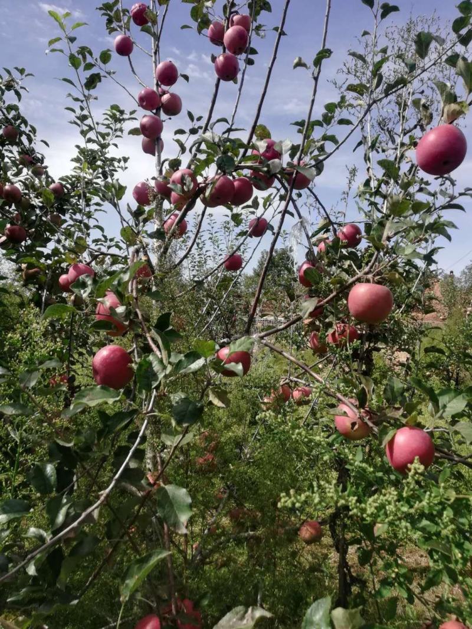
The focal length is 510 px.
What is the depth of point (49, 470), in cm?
69.8
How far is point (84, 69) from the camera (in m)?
1.324
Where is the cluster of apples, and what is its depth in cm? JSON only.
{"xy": [230, 44], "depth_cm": 109.2}
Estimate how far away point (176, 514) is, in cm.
61.5
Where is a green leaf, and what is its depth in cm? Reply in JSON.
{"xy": [139, 572], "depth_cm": 56.9}
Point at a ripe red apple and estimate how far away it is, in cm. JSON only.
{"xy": [441, 150], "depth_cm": 82.4}
